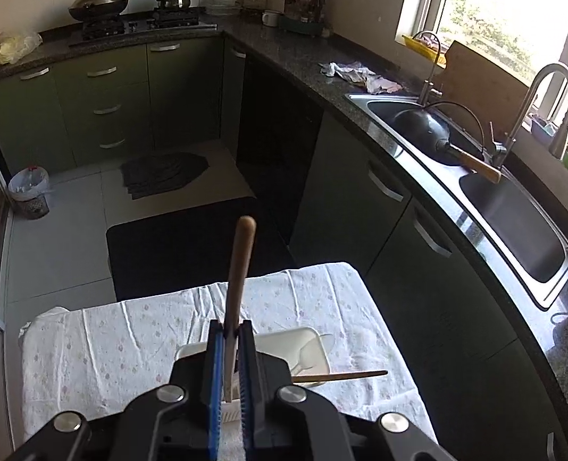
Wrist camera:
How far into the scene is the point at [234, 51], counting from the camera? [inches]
Roughly 54.4 in from the viewpoint.
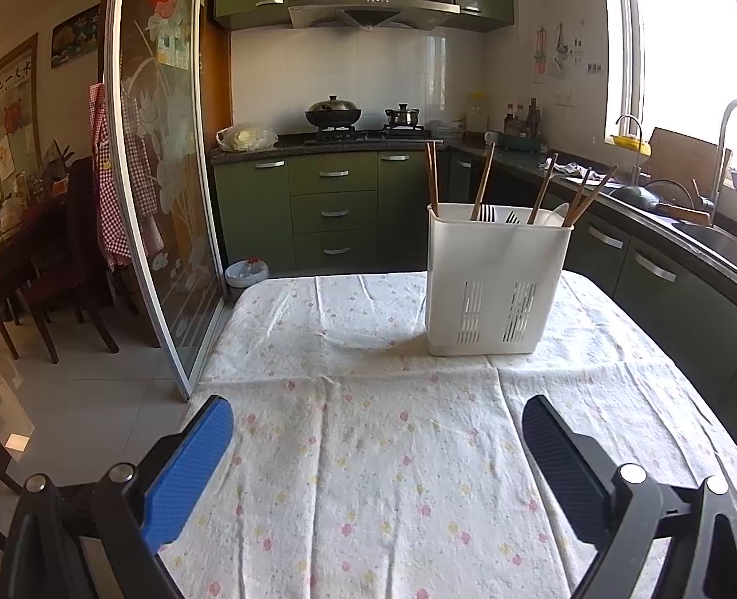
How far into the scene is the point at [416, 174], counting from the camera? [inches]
Roughly 71.8 in from the viewpoint.
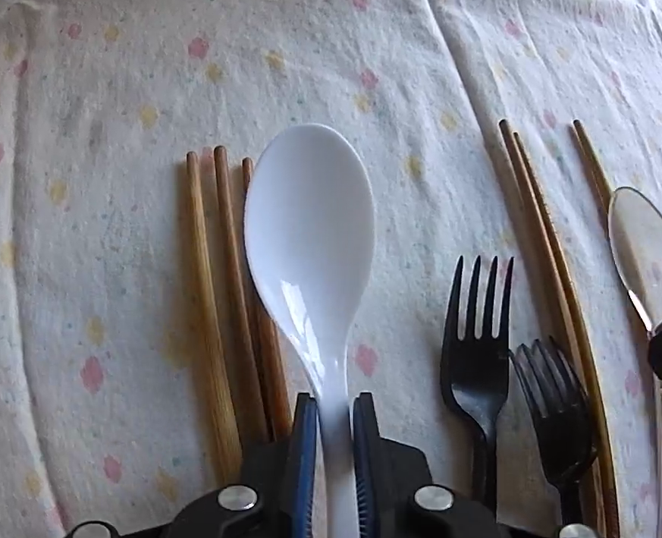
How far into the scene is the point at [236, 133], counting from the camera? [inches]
Roughly 6.1 in from the viewpoint.
